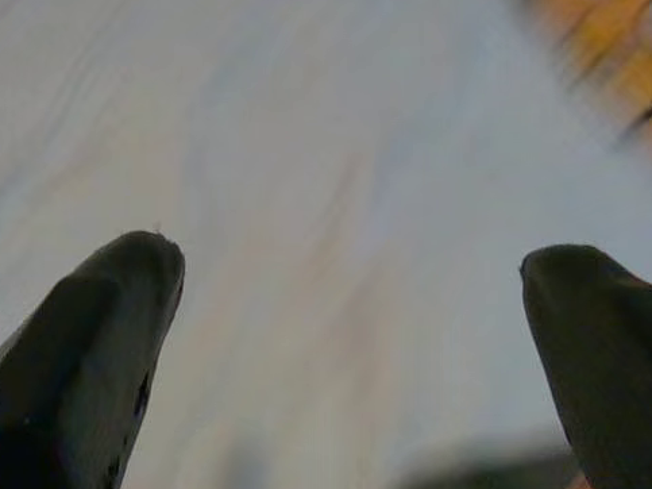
Is distance camera to the spot at pixel x=408, y=77 smaller than 740 mm? yes
Depth estimate for the spot at pixel x=643, y=80, please. Tell me briefly. Estimated at 345 mm.
What's the depth to the spot at pixel x=303, y=207? Tell me briefly. Depth: 279 mm.
Tell me the distance between the spot at pixel x=643, y=80 and the spot at pixel x=230, y=349. Answer in a sentence. It's about 305 mm.
